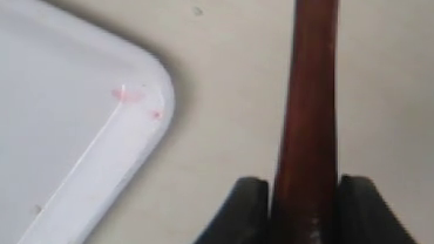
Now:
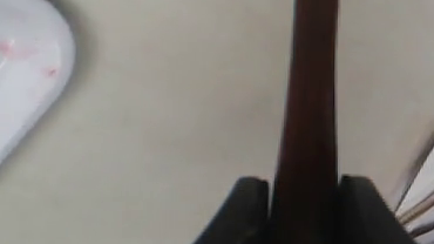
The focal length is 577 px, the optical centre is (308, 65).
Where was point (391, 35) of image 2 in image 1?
out of view
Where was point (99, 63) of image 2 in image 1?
[198, 107]
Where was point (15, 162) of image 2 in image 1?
[133, 194]
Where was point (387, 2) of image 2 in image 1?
out of view
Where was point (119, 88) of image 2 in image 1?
[217, 129]
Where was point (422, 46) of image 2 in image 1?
out of view
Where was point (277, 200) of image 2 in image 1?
on the gripper
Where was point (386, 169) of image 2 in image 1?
out of view
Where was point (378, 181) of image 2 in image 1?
out of view
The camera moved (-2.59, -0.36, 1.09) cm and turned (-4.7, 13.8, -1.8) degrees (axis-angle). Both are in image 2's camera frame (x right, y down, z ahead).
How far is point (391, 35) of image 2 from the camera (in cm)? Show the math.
Match in image 1: out of view, so can't triangulate
Depth ≈ 33.3 cm
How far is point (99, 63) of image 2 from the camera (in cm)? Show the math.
Match in image 1: (198, 107)
Lens distortion: small
With the camera's turn undone = (198, 107) rotated by (4.7, -13.8, 1.8) degrees = (44, 55)
Disparity in x = 44 - 99 = -55 px
Pixels from centre = 44 - 308 = -264 px
Depth = (focal length · move right - pixels from centre · move ahead) / disparity = (577 · (-2.59) - (-264) · 1.09) / (-55) = (-1494.43 - (-287.76)) / (-55) = -1206.67 / (-55) = 21.9 cm
